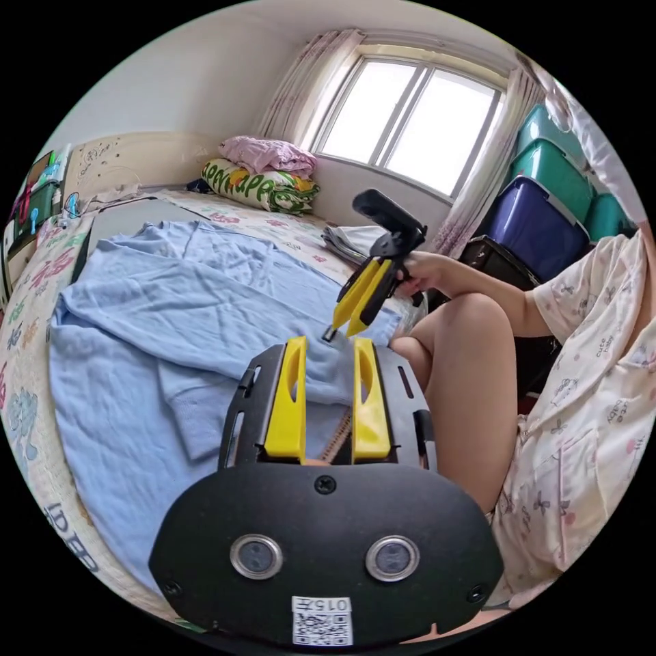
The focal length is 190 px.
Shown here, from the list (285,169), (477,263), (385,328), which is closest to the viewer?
(385,328)

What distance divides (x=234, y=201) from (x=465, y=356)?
67.59 inches

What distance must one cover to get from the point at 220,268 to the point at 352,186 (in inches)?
58.42

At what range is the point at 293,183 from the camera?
3.876 feet

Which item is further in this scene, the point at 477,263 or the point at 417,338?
the point at 477,263

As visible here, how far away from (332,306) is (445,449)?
32.8cm

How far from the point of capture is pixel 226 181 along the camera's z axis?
1094mm

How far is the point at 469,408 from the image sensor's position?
0.209m

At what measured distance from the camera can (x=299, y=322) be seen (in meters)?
0.320

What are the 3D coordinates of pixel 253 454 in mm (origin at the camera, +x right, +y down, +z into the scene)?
(-28, 43, 58)

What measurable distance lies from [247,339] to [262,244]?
1.298ft

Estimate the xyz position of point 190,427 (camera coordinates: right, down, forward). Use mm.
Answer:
(-139, 91, 145)

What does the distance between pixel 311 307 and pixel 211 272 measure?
0.209m

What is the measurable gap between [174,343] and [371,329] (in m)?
0.343

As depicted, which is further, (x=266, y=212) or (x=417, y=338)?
(x=266, y=212)

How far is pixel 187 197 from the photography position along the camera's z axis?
950 mm

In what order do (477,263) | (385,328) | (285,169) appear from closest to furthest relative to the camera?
1. (385,328)
2. (477,263)
3. (285,169)

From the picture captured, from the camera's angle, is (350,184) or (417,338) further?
(350,184)

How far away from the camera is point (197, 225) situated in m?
0.497

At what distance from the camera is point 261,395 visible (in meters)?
0.080

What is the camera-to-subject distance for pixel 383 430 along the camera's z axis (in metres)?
0.067

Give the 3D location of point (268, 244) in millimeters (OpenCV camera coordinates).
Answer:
(-196, -276, 535)

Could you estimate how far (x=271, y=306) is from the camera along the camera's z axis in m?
0.325
